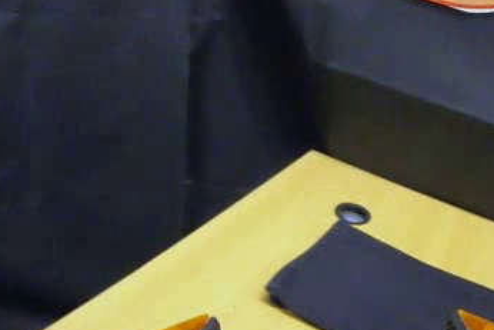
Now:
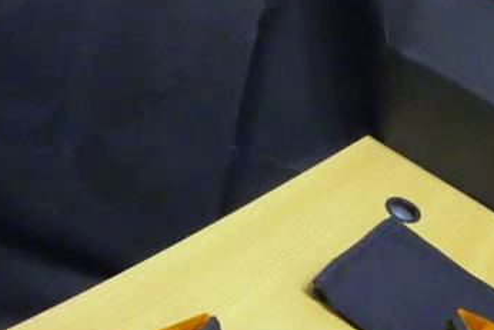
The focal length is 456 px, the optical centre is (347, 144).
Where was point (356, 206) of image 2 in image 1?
[305, 216]
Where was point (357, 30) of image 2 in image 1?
[282, 50]
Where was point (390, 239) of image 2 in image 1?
[341, 242]
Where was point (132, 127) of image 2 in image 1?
[87, 172]
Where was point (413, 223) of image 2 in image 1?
[363, 225]
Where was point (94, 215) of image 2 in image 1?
[69, 261]
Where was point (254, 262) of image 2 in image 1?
[211, 279]
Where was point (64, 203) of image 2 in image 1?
[38, 254]
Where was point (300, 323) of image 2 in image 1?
[261, 329]
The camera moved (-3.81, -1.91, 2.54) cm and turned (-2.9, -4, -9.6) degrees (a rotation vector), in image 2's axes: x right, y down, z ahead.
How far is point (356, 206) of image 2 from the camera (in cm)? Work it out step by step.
In image 1: (305, 216)
Lens distortion: too large to triangulate
Estimated depth ≈ 56.1 cm
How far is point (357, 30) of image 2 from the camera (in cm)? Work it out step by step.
In image 1: (282, 50)
Lens distortion: too large to triangulate
Estimated depth ≈ 70.6 cm
